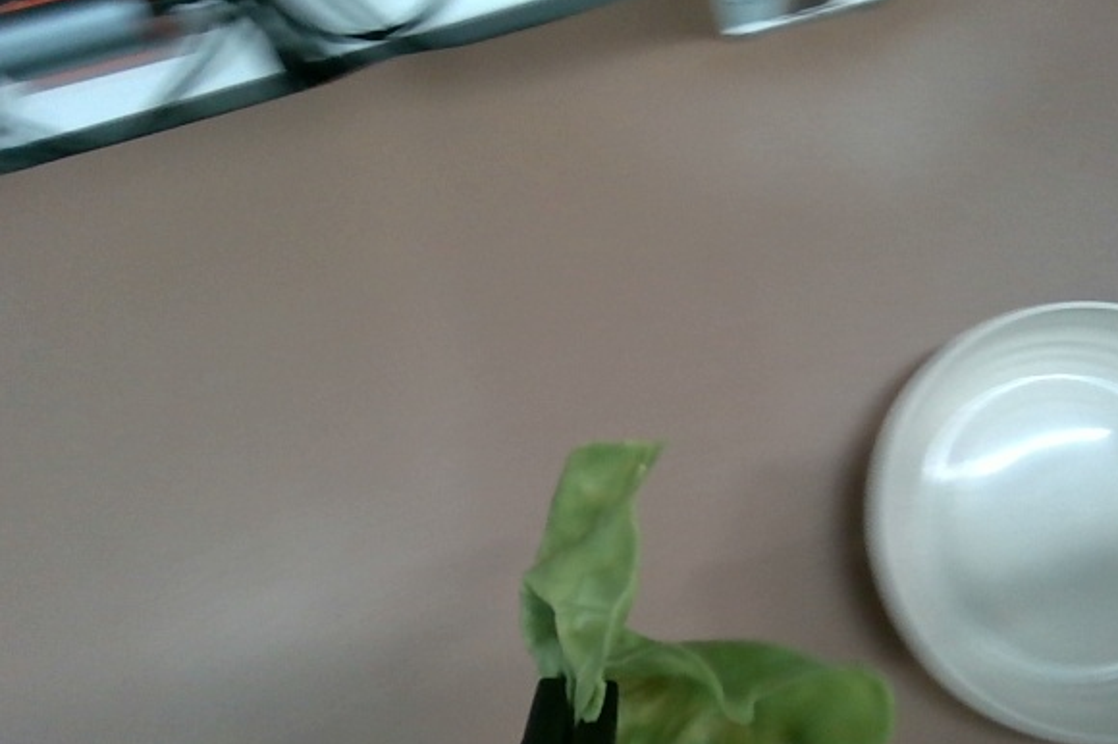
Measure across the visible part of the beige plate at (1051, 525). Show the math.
Actual span ≈ 19.7 cm
Opposite edges: (1049, 305), (1049, 739)
Apparent span = 739 − 305 = 434 px
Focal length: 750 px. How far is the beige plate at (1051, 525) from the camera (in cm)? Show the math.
Distance from the camera = focal length × actual span ÷ apparent span = 750 × 19.7 ÷ 434 = 34.0 cm
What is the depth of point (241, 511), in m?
0.375
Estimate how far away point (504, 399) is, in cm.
37.5
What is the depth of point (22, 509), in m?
0.381
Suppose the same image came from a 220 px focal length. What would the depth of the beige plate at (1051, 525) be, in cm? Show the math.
Distance from the camera = focal length × actual span ÷ apparent span = 220 × 19.7 ÷ 434 = 10.0 cm
